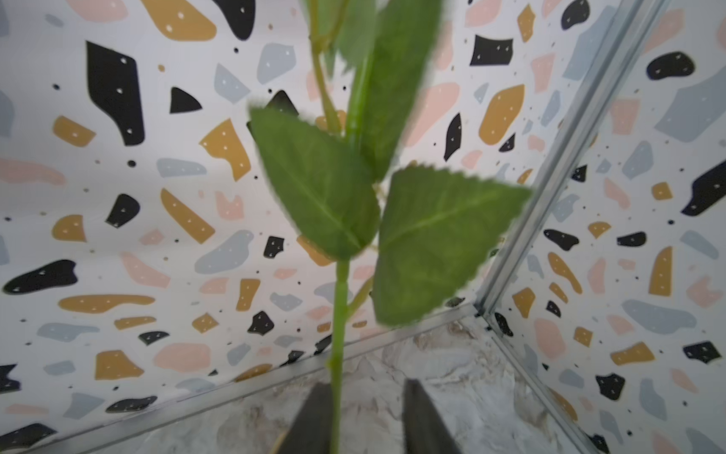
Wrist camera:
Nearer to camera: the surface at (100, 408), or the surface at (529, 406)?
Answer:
the surface at (100, 408)
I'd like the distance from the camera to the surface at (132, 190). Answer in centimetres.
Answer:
22.8 cm
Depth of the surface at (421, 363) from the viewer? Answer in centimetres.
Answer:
43.7 cm
